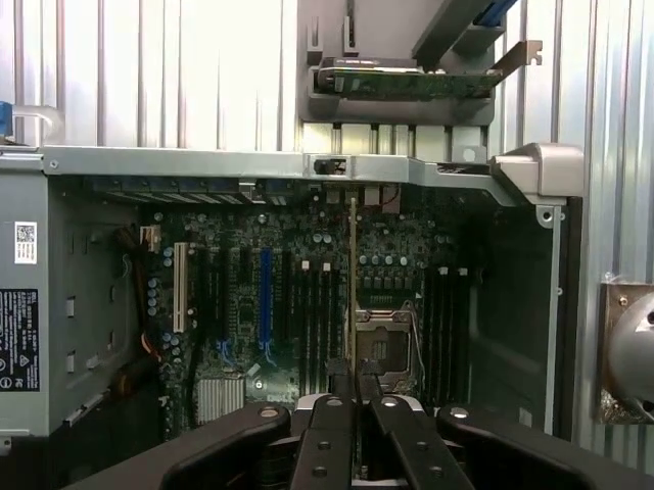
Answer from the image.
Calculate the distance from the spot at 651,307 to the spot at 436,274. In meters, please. ~0.238 meters.
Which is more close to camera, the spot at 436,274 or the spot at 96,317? The spot at 96,317.
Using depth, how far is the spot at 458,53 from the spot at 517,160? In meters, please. ~0.211 meters.
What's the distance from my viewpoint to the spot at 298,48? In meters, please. ~0.409 meters.
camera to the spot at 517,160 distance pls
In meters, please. ~0.267 meters.
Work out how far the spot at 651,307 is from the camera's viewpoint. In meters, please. ~0.424 meters.
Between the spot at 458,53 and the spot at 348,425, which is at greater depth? The spot at 458,53.
